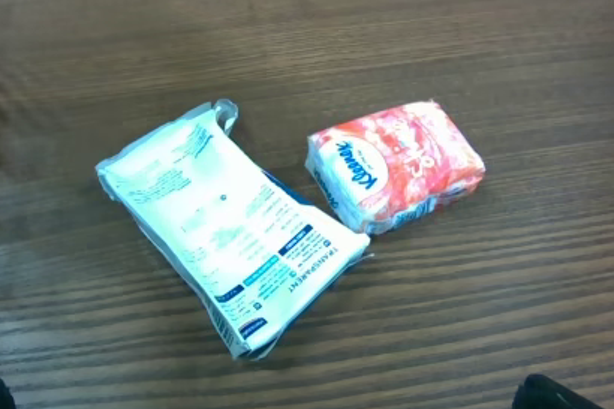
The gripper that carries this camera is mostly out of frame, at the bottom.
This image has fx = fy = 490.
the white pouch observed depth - 21.3 cm
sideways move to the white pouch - left: 0.6 cm
